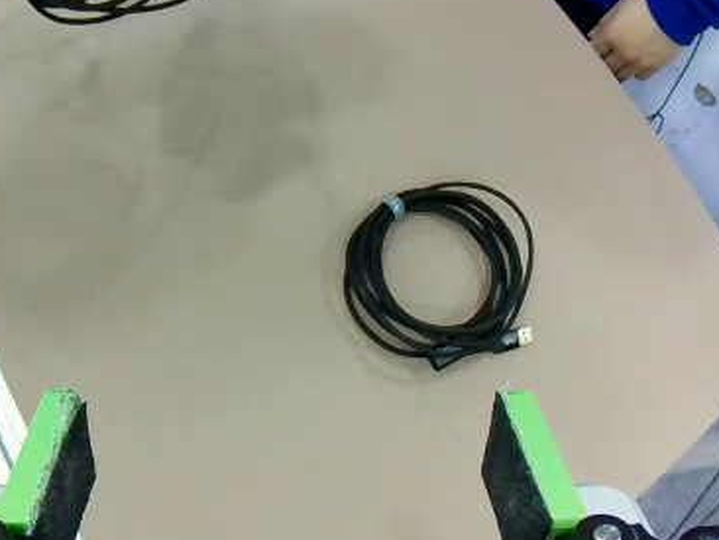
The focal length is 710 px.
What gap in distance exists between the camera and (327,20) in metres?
0.592

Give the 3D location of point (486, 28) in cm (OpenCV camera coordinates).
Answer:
(12.3, -22.3, 63.3)

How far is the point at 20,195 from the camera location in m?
0.478

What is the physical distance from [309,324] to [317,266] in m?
0.045

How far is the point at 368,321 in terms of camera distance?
1.689ft

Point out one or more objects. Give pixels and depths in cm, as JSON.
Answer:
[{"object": "flat coil", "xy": [372, 277], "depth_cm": 51.1}]

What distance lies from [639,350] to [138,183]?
424 mm

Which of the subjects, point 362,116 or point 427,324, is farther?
point 362,116

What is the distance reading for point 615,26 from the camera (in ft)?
2.395

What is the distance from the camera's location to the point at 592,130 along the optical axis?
623 millimetres

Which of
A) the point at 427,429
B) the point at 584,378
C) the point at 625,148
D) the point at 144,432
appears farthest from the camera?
the point at 625,148

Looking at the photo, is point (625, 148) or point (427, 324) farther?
point (625, 148)

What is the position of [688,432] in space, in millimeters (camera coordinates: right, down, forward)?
(283, 139, 552)

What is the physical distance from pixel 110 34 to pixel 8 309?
24.5 centimetres

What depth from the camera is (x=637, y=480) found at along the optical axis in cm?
52.7

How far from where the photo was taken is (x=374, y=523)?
1.537ft

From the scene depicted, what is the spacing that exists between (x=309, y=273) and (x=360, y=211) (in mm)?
66

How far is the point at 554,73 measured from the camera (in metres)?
0.635
